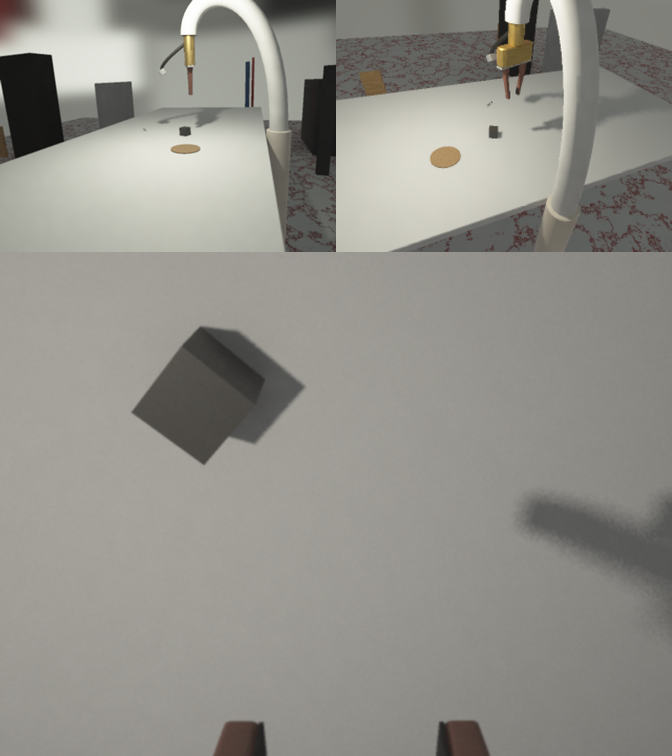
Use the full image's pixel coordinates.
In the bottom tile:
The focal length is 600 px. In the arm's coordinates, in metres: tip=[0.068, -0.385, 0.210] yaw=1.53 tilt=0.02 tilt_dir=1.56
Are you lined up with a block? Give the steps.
Block: pixel (201, 396)
Spot straight below the gripper: (344, 447)
Gap right in the picture ≈ -0.056 m
Gap up in the picture ≈ 0.036 m
Picture right, in the arm's axes = (cos(yaw), sin(yaw)) = (cos(1.53), sin(1.53)) = (0.041, 0.999)
Picture up, in the arm's axes = (-sin(yaw), cos(yaw)) = (-0.999, 0.041)
Move = gap right × picture right + gap up × picture up = -0.056 × (0.041, 0.999) + 0.036 × (-0.999, 0.041) = (-0.038, -0.054) m
Target = tip + move = (0.068, -0.385) + (-0.038, -0.054) = (0.030, -0.439) m
Length of the move = √((-0.038)² + (-0.054)²) = 0.066 m
Lined up (within 0.02 m)? 0.066 ≥ 0.02, so no
